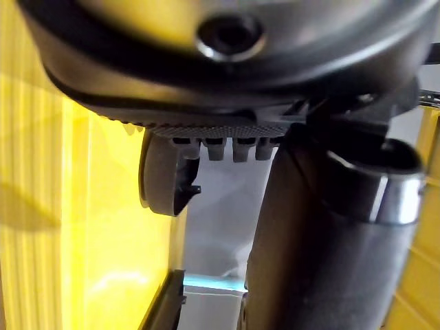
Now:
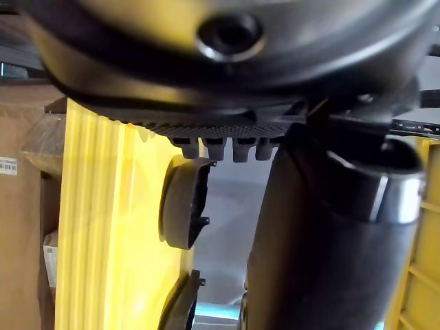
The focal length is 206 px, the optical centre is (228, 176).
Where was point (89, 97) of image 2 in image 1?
on the gripper
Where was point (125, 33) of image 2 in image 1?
on the gripper
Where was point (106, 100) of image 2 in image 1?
on the gripper
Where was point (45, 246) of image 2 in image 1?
hidden
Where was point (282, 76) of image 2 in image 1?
on the gripper
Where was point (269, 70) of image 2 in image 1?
on the gripper
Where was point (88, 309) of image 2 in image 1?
[38, 281]
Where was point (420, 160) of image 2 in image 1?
on the gripper
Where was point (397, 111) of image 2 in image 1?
on the gripper
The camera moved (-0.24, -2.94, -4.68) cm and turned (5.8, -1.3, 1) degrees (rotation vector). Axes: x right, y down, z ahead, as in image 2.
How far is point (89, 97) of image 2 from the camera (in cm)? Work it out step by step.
Match in image 1: it moves with the camera, so can't triangulate
Depth by eye ≈ 5.1 cm
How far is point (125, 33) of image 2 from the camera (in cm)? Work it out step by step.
Match in image 1: it moves with the camera, so can't triangulate
Depth by eye ≈ 3.8 cm
